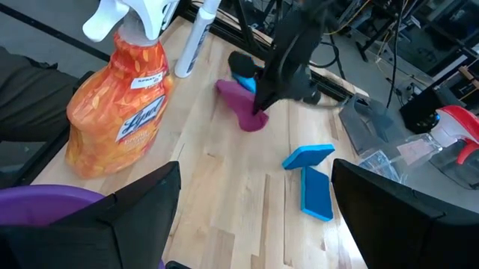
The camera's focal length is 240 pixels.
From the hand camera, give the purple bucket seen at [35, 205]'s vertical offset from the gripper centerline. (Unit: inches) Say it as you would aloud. Two inches down.
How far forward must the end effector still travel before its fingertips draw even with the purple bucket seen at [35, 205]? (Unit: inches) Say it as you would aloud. Two inches.
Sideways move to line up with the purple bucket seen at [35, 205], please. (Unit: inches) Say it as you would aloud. Six inches to the left.
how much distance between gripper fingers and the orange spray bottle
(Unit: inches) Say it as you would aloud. Eight inches.
